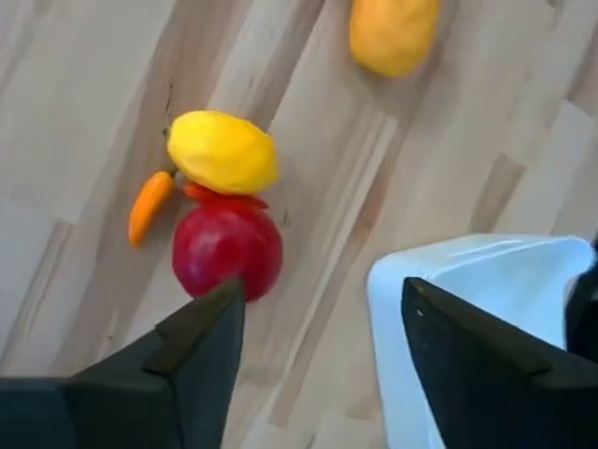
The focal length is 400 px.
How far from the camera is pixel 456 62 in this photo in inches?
12.36

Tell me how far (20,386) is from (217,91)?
0.258 meters

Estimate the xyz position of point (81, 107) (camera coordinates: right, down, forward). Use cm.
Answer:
(-13.6, -7.3, 24.8)

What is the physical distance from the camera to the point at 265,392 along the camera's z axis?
0.304 metres

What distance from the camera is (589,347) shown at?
0.384 m

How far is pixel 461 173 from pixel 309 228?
5.26 inches

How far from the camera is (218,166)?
0.762ft

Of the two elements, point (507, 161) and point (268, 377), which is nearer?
point (268, 377)

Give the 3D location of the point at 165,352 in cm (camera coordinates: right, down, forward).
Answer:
(-2.2, 2.1, 6.4)

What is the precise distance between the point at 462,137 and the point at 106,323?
29.8 cm

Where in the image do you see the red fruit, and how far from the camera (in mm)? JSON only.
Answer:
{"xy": [228, 247], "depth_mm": 230}

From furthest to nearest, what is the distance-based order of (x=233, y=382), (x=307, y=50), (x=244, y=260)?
(x=307, y=50)
(x=244, y=260)
(x=233, y=382)

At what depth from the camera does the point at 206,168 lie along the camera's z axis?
0.762 ft

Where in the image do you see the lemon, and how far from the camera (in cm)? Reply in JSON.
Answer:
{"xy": [221, 150], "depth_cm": 23.1}

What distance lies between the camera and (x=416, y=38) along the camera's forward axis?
0.835 feet

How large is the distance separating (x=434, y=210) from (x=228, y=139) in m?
0.178

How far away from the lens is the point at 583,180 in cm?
36.0

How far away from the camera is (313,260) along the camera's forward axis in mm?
301

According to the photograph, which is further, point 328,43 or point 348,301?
point 348,301
